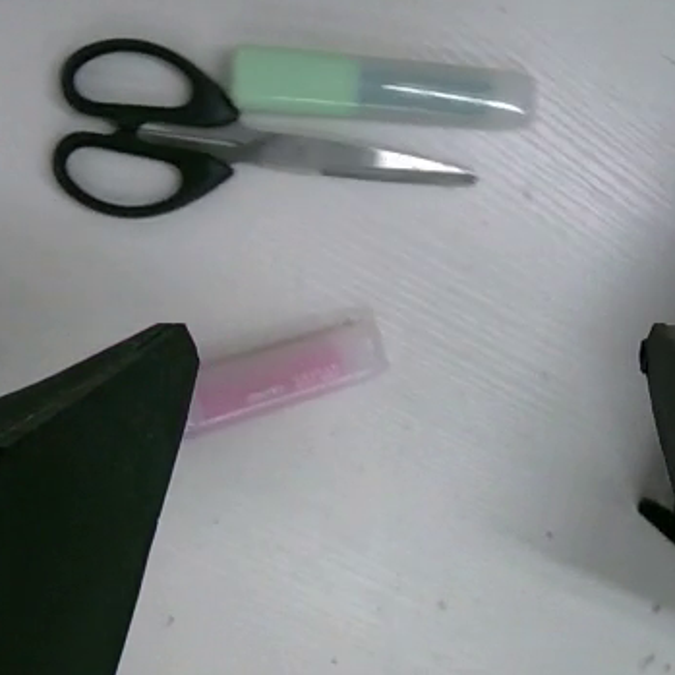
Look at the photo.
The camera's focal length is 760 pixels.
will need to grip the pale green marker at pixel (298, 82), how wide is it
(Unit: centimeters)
around 2.2 cm
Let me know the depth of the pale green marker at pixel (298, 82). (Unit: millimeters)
around 276 mm
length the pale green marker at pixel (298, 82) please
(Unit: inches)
around 4.7 in
